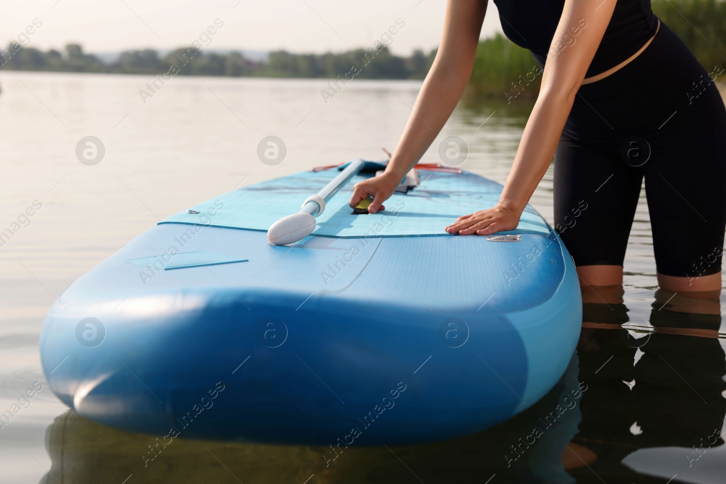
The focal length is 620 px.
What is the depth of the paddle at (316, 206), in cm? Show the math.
Opposite edges: (268, 240), (363, 165)
True size ≈ 29.4 cm
Size in pixels = √((363 − 268)² + (240 − 165)²) = 121 px
Depth = focal length × true size / size in pixels = 620 × 29.4 / 121 = 150.6 cm
